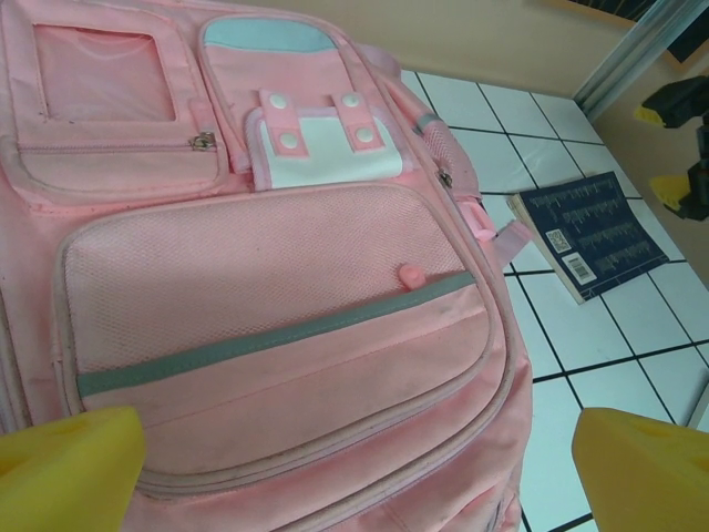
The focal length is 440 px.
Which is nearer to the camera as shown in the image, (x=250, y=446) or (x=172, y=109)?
(x=250, y=446)

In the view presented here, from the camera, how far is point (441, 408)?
23.1 cm

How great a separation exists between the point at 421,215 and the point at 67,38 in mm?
251

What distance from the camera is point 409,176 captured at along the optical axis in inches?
13.10

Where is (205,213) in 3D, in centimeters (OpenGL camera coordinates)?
(-8.3, 3.1, -24.6)

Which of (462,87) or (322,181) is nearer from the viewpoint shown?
(322,181)

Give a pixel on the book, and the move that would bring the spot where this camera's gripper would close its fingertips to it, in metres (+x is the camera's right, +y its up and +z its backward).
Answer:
(593, 233), offset (0.269, 0.074, -0.395)

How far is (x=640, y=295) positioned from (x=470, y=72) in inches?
14.69

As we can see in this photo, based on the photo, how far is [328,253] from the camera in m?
0.265

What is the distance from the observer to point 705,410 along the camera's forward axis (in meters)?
0.401

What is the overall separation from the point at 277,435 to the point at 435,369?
0.091 m

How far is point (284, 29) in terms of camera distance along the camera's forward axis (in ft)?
1.196

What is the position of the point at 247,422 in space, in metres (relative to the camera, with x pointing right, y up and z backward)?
(-0.047, -0.069, -0.195)

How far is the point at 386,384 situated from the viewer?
8.86 inches

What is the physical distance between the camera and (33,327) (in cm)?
18.9

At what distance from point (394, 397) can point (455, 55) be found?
0.526 meters

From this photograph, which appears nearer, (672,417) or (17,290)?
(17,290)

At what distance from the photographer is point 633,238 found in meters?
0.515
